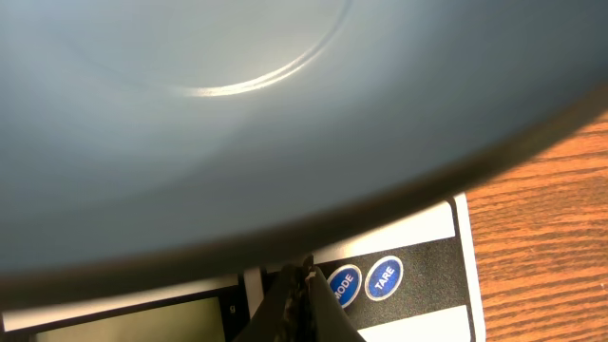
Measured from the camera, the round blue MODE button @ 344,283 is 10 cm away.
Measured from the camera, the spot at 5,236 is 9 cm away.
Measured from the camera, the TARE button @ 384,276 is 10 cm away.
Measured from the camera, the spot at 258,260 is 10 cm away.
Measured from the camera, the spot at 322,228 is 10 cm away.
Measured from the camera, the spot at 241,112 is 10 cm away.
